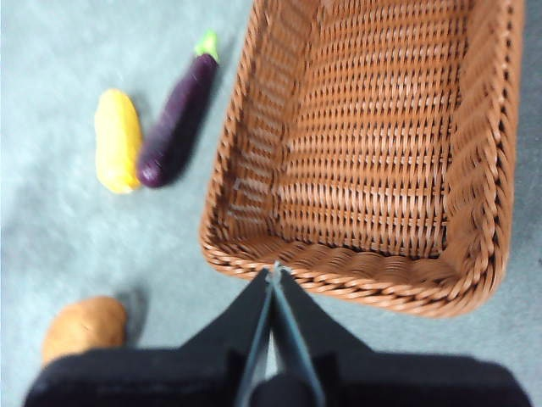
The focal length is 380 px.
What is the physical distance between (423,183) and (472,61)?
0.088 meters

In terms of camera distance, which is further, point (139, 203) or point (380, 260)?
point (139, 203)

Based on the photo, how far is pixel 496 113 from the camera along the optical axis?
211mm

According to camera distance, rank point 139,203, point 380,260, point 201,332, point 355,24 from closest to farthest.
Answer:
point 201,332 → point 380,260 → point 355,24 → point 139,203

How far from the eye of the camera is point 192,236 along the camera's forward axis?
1.158 feet

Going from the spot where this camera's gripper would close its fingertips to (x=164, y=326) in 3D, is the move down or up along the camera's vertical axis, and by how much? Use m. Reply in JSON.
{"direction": "down", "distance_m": 0.084}

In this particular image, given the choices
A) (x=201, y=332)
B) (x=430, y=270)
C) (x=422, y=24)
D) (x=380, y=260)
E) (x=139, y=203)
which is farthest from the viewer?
(x=139, y=203)

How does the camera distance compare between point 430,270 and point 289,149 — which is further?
point 289,149

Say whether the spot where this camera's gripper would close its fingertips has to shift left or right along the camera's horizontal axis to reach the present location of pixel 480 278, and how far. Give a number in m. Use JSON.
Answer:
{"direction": "right", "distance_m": 0.101}

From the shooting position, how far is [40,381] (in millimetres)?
53

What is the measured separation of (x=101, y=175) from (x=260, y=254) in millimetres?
227

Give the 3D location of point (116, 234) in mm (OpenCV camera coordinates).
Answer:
(-168, 34, 399)

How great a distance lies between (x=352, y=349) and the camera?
79mm

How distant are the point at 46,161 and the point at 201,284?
0.308m

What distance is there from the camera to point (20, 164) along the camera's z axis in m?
0.518

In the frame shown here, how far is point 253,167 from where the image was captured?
29.8 cm

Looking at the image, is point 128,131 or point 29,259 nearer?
point 128,131

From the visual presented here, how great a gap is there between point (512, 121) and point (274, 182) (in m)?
0.172

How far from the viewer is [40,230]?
1.505 ft

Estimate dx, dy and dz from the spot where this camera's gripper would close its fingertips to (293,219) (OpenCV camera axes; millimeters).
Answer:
(13, -12, 172)

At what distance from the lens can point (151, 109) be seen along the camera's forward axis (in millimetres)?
436

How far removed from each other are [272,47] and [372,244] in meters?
0.175

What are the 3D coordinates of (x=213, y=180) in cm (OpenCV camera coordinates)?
(-4.6, -1.6, 27.3)

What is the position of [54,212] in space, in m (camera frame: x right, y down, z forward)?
(-0.265, 0.012, 0.456)

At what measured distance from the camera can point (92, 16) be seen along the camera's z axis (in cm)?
55.4

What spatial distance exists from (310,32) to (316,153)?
11.5cm

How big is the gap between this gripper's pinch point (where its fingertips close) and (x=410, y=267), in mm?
138
